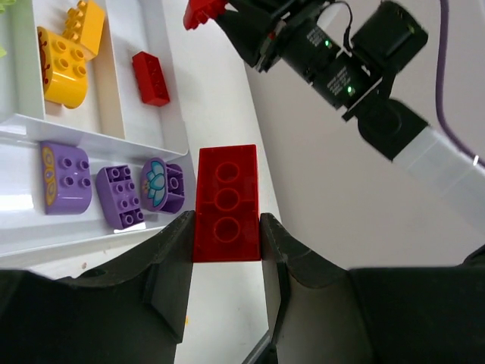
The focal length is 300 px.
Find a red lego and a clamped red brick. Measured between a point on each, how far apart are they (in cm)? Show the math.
Red lego: pixel (228, 200), depth ≈ 14.8 cm
Clamped red brick: pixel (199, 10), depth ≈ 32.4 cm
Difference in the image plane ≈ 20.4 cm
Depth difference = 32.4 − 14.8 = 17.6 cm
Total distance = √(difference in the image plane² + depth difference²) = √(20.4² + 17.6²) = 26.9 cm
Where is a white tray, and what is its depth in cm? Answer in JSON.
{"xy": [111, 111], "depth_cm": 30.7}
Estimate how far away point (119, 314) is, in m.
0.054
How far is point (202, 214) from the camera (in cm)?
14.5
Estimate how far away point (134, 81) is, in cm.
38.0
